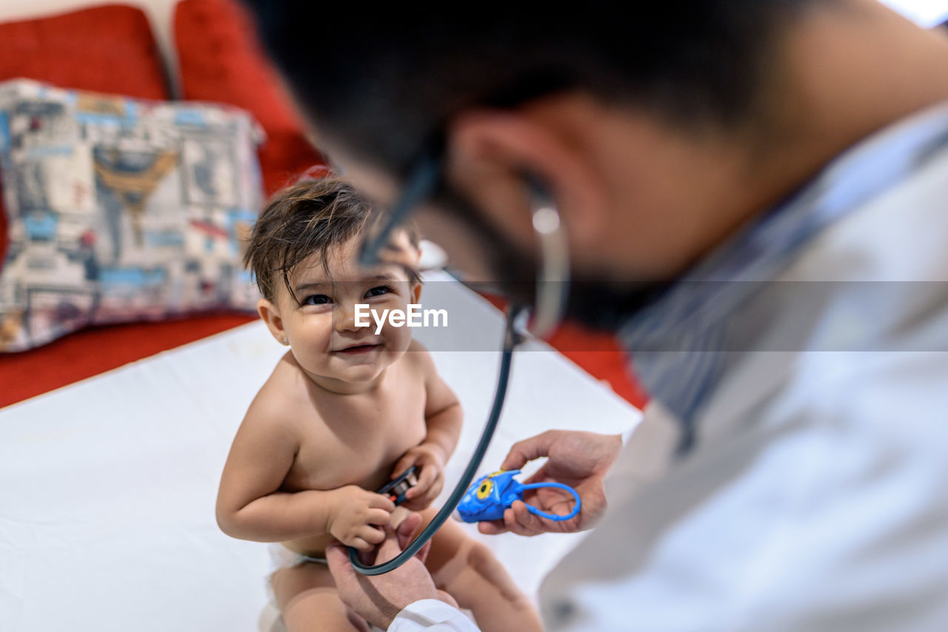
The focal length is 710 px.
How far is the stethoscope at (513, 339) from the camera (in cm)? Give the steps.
Edge pixels: (427, 156), (414, 556)
Real size ≈ 21.6 cm
Size in the image = √((427 - 414)² + (556 - 156)²) = 400 px
Depth = focal length · real size / size in the image = 710 · 21.6 / 400 = 38.3 cm
